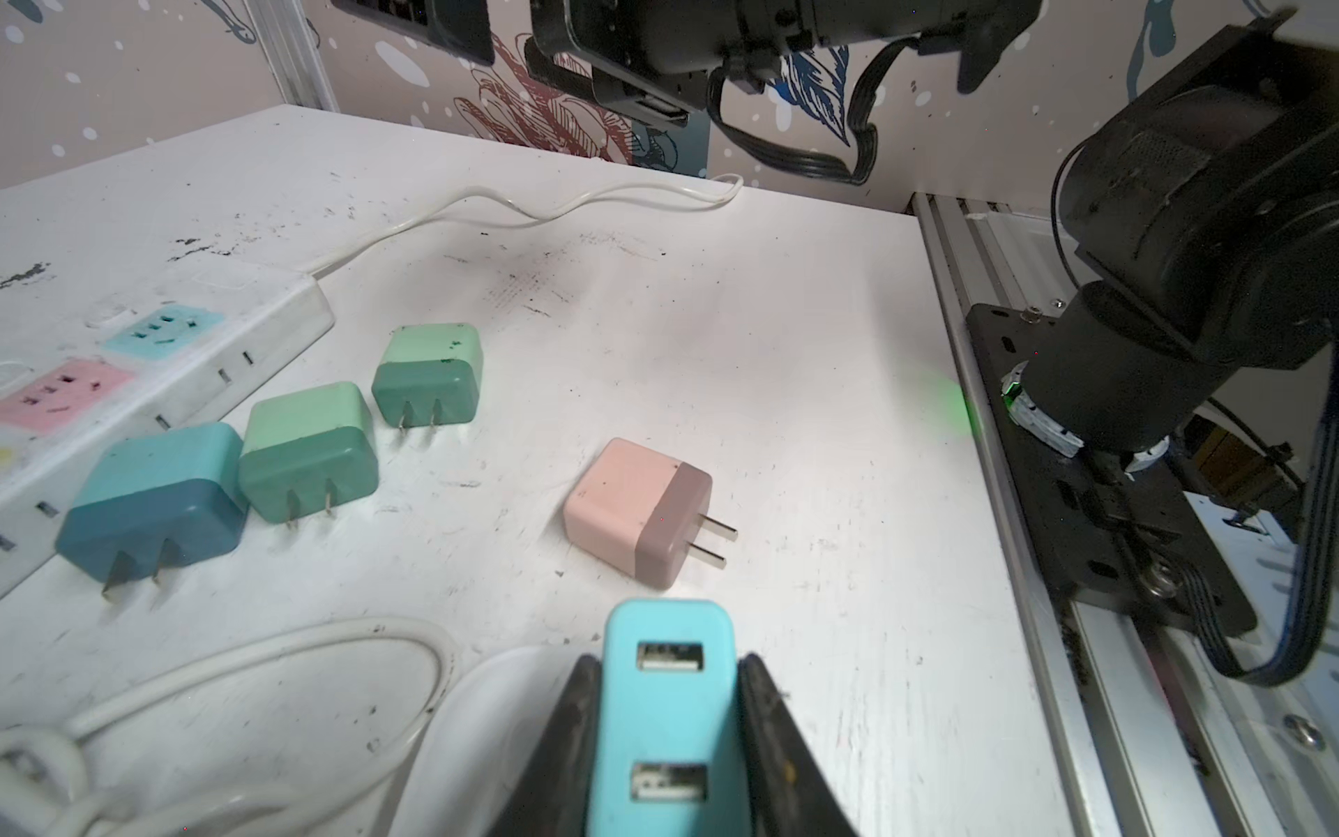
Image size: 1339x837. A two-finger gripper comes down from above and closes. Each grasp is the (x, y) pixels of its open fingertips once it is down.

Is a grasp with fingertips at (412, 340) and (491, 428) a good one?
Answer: Yes

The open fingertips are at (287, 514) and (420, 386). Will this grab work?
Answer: No

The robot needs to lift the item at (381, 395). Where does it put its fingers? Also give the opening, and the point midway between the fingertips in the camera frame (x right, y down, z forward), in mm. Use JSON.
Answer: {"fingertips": [[418, 448], [484, 337]], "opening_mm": 79, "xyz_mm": [-106, -10, 237]}

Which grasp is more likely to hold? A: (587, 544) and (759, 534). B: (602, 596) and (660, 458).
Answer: B

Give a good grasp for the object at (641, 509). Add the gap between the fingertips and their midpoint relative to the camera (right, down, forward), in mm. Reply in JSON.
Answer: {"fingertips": [[561, 593], [740, 502]], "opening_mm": 80, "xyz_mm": [-3, 50, 185]}

